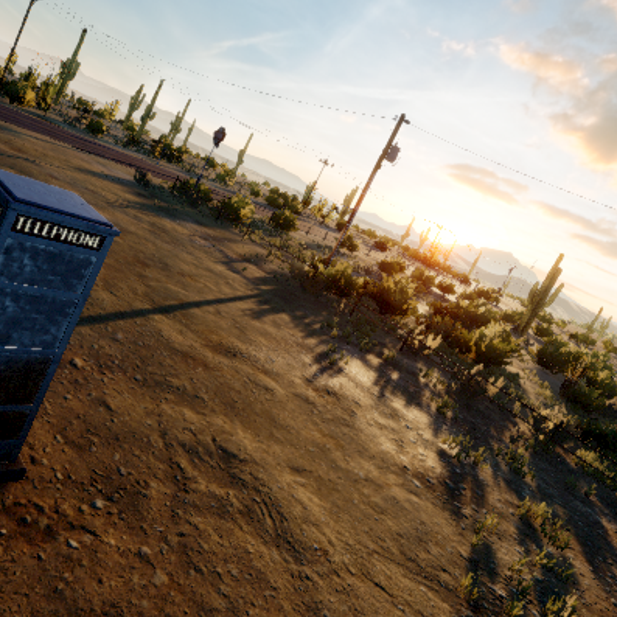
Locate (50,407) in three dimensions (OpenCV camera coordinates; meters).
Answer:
(-3.21, 1.22, 5.98)

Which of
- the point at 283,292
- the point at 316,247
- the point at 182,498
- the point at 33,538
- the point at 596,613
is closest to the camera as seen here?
the point at 33,538

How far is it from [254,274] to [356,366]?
6328 mm

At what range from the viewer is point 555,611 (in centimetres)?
734

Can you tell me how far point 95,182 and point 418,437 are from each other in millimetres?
16157

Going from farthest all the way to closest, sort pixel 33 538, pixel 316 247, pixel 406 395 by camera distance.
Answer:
pixel 316 247
pixel 406 395
pixel 33 538

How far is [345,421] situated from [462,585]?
12.2 ft

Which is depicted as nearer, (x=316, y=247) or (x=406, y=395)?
(x=406, y=395)

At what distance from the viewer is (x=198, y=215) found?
83.8 feet

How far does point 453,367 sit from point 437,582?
45.1 feet

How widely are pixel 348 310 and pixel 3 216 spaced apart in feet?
59.3

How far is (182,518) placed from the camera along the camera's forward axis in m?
5.64

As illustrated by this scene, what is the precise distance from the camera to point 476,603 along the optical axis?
7.32 meters

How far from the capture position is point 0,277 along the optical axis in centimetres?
372

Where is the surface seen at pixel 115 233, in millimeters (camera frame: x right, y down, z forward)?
(-1750, -678, 4260)

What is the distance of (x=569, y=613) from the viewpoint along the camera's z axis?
320 inches

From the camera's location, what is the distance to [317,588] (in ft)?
19.2

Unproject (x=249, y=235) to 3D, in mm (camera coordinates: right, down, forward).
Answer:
(-3216, -3965, 26049)

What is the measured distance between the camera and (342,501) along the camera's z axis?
25.6 ft

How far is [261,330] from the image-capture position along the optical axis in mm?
13202

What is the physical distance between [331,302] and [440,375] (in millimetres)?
4790

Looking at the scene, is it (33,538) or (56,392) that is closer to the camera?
(33,538)

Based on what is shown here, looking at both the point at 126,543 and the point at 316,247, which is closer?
the point at 126,543
